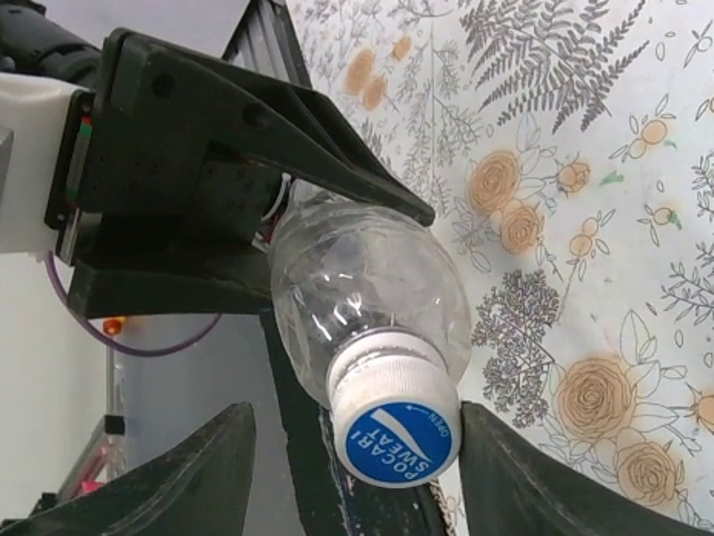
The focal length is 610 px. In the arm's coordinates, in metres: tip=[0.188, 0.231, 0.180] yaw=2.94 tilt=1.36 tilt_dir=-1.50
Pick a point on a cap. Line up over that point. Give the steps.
Cap: at (390, 387)
Going straight down, the gripper lands at: (356, 414)
Error right in the image ≈ 0.018 m
Error up in the image ≈ 0.002 m
Image right, in the arm's axes = (cos(yaw), sin(yaw)) = (cos(2.94), sin(2.94)) = (-0.980, 0.200)
Image up, in the arm's axes = (-sin(yaw), cos(yaw)) = (-0.200, -0.980)
Move = error right × image right + error up × image up = 0.018 × (-0.980, 0.200) + 0.002 × (-0.200, -0.980) = (-0.018, 0.002) m
Target = tip + move = (0.188, 0.231) + (-0.018, 0.002) = (0.170, 0.233) m
Length of the move = √((-0.018)² + 0.002²) = 0.018 m
Already lined up (within 0.02 m)? 0.018 < 0.02, so yes
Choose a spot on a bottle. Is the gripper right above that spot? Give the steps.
Bottle: at (373, 318)
Going straight down, the gripper lands at: (356, 414)
Error right in the image ≈ -0.001 m
Error up in the image ≈ 0.027 m
Image right, in the arm's axes = (cos(yaw), sin(yaw)) = (cos(2.94), sin(2.94)) = (-0.980, 0.200)
Image up, in the arm's axes = (-sin(yaw), cos(yaw)) = (-0.200, -0.980)
Move = error right × image right + error up × image up = -0.001 × (-0.980, 0.200) + 0.027 × (-0.200, -0.980) = (-0.004, -0.027) m
Target = tip + move = (0.188, 0.231) + (-0.004, -0.027) = (0.184, 0.204) m
Length of the move = √((-0.004)² + (-0.027)²) = 0.027 m
Lined up (within 0.02 m)? 0.027 ≥ 0.02, so no
